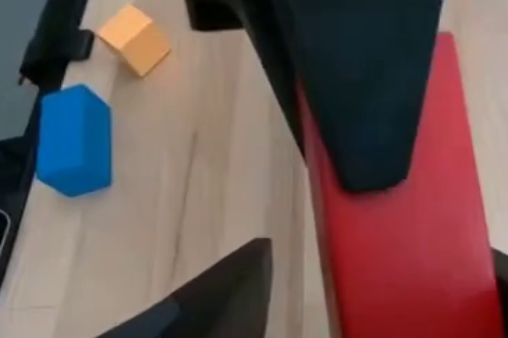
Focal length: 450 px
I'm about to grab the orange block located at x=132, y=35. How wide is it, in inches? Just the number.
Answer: 1.6
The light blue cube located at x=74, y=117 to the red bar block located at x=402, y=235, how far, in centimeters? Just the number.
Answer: 25.1
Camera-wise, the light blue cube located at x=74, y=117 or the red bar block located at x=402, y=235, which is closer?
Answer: red bar block
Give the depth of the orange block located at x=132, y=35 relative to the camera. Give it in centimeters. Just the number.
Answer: 29.5
